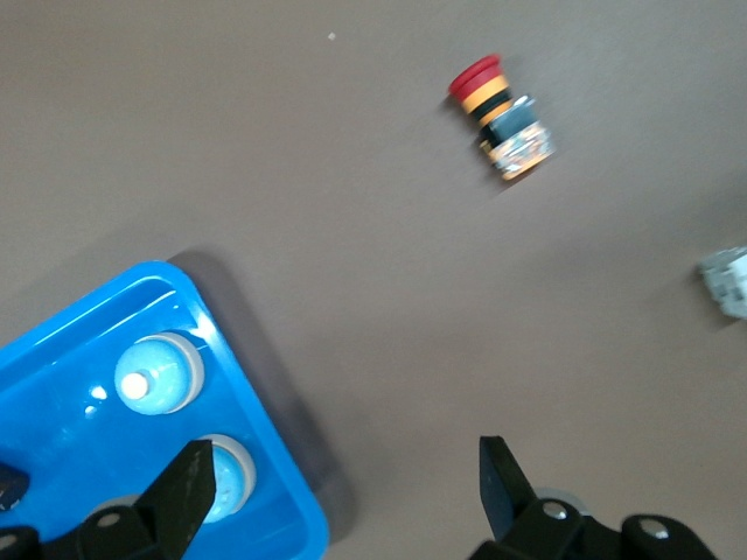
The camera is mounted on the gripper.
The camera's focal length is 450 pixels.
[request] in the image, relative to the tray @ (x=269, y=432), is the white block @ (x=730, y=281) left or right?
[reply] right
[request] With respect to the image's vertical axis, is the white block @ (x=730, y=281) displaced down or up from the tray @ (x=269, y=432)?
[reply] up
